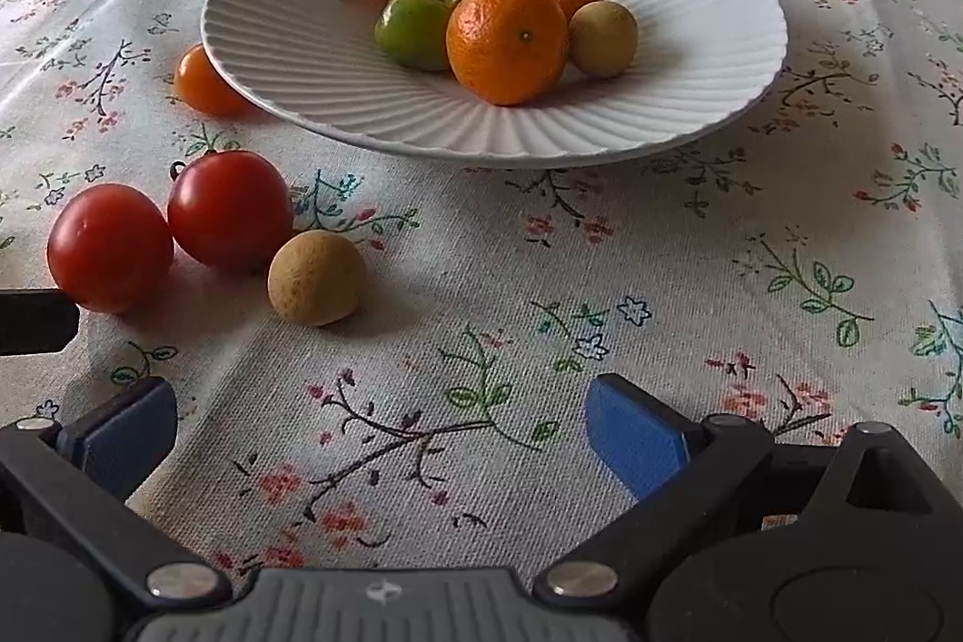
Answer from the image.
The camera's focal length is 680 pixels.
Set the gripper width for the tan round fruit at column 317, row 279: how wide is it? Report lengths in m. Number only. 0.025
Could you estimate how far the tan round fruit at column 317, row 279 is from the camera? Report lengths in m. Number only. 0.165
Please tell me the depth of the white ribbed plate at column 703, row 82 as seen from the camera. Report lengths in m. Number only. 0.190
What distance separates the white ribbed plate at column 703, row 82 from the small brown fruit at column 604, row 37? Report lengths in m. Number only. 0.036
